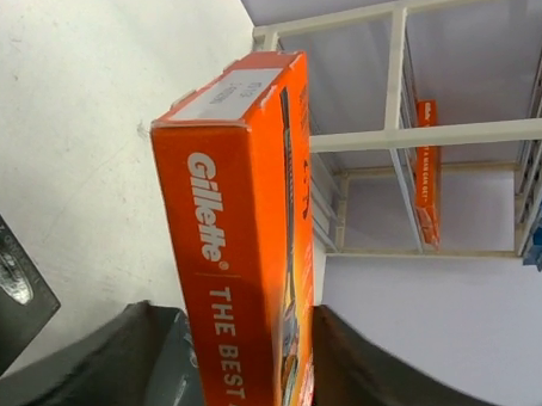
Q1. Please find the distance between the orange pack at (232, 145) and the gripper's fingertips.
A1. Roughly 7.2 cm.

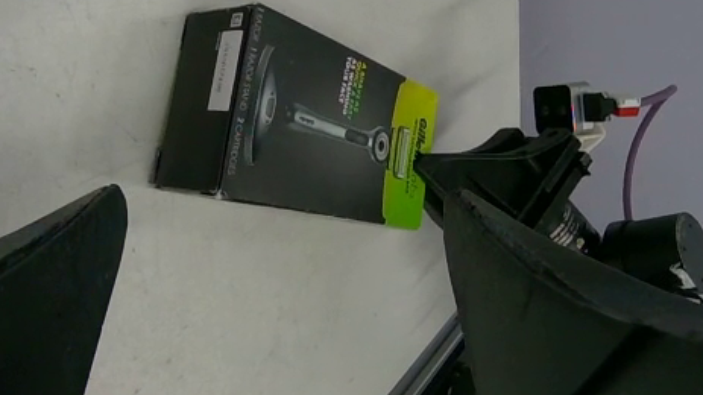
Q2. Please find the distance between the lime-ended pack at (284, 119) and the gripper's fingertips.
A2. Roughly 16.3 cm.

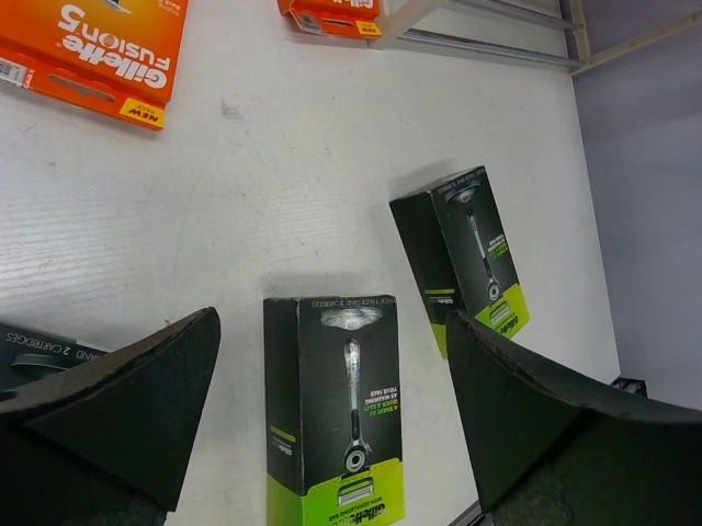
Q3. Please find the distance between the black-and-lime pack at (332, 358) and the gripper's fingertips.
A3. Roughly 17.6 cm.

